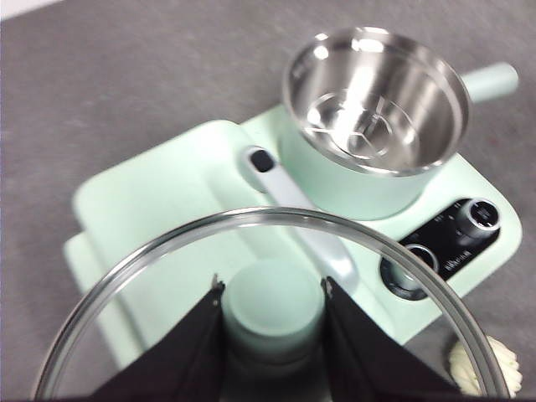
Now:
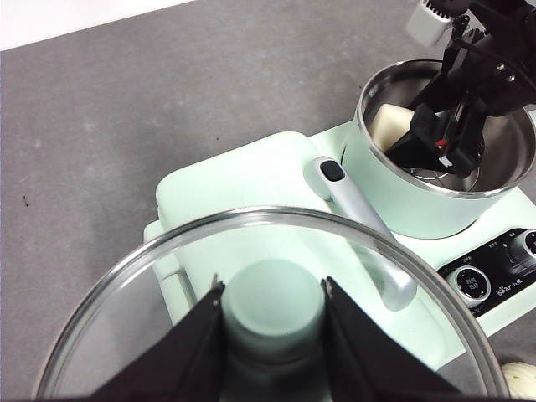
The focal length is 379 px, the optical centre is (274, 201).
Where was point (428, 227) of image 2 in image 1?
[371, 208]
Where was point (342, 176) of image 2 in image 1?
[273, 166]
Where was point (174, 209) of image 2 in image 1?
[97, 221]
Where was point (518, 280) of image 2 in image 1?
[466, 253]
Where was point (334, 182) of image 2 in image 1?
[265, 173]
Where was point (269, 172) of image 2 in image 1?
[200, 168]
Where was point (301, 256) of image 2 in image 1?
[239, 257]
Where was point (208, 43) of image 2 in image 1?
[130, 29]
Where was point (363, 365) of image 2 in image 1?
on the gripper
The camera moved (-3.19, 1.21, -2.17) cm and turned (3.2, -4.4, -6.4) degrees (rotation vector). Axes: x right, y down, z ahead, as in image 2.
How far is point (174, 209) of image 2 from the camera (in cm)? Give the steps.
Match in image 1: (97, 221)
Lens distortion: small
Corrected for the turn = (97, 221) rotated by (-3.2, 4.4, 6.4) degrees = (129, 224)
Disparity in x = 129 − 174 = -45 px
Pixels from centre = 129 − 274 = -145 px
Depth = (focal length × move right − pixels from centre × move ahead) / disparity = (379 × (-3.19) − (-145) × (-2.17)) / (-45) = (-1209.01 − 314.65) / (-45) = -1523.66 / (-45) = 33.9 cm
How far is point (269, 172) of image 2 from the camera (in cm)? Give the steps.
Match in image 1: (200, 168)
Lens distortion: small
Corrected for the turn = (200, 168) rotated by (-3.2, 4.4, 6.4) degrees = (233, 183)
Disparity in x = 233 − 269 = -36 px
Pixels from centre = 233 − 274 = -41 px
Depth = (focal length × move right − pixels from centre × move ahead) / disparity = (379 × (-3.19) − (-41) × (-2.17)) / (-36) = (-1209.01 − 88.97) / (-36) = -1297.98 / (-36) = 36.1 cm
